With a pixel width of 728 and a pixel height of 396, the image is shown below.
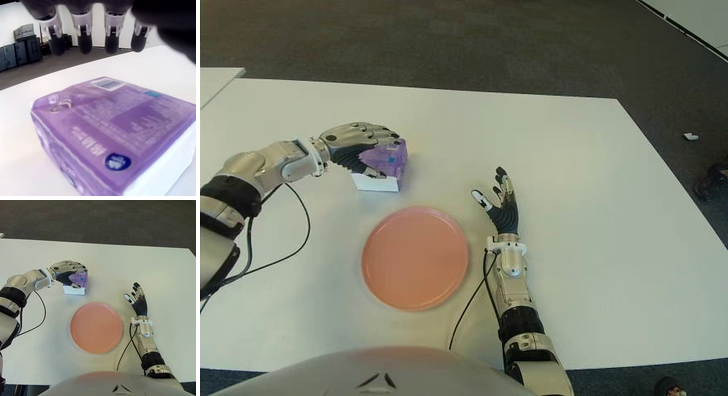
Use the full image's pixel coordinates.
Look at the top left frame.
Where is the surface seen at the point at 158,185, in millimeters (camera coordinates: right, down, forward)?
(36, 54, 88)

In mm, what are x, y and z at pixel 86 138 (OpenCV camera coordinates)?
(-7, 22, 92)

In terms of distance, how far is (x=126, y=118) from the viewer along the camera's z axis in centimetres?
10.1

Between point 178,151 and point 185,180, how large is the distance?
64 millimetres

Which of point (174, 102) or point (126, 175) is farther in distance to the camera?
point (174, 102)

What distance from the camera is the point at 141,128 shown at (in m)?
0.092

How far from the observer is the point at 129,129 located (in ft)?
0.299

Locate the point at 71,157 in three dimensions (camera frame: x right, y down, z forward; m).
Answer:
(-0.016, 0.035, 0.094)

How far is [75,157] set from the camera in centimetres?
8.8

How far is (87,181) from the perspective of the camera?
88mm

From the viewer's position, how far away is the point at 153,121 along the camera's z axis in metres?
0.096

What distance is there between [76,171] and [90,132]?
0.088 ft

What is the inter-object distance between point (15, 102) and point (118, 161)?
1.073 ft

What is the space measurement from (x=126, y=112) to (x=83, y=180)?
0.050 meters

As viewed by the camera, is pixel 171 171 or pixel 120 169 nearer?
pixel 120 169

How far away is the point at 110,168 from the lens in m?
0.072

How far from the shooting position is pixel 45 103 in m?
0.142

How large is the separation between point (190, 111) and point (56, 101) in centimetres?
10.5

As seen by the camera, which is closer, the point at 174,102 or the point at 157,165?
the point at 157,165

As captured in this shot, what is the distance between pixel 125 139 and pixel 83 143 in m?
0.023

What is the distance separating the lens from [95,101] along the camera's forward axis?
0.125 m
